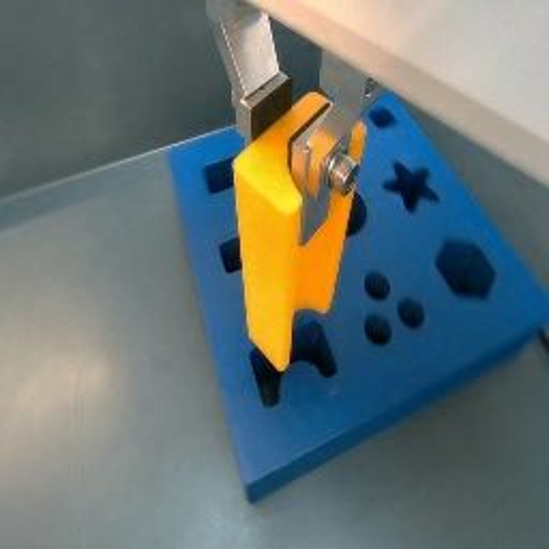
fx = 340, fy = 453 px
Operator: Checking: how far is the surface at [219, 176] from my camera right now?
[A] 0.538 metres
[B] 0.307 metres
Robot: B
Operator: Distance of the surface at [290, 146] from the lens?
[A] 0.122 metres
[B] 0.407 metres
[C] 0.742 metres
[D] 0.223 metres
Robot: A
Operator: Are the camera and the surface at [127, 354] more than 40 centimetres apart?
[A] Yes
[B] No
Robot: B
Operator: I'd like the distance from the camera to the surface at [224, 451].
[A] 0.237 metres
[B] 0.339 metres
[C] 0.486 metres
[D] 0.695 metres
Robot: A
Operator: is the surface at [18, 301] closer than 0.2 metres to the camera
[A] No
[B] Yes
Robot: A
